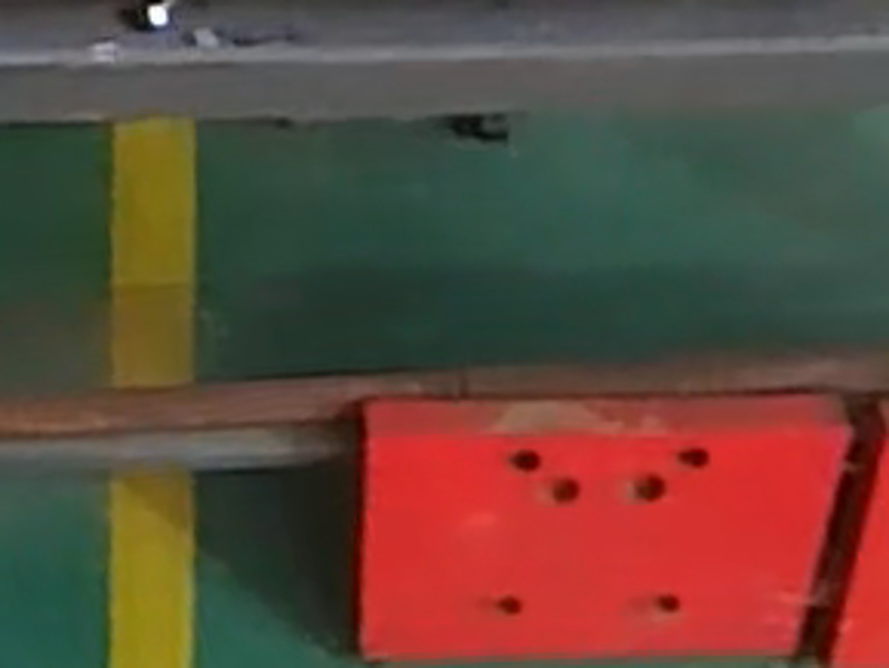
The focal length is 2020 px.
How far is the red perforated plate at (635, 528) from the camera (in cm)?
119.8
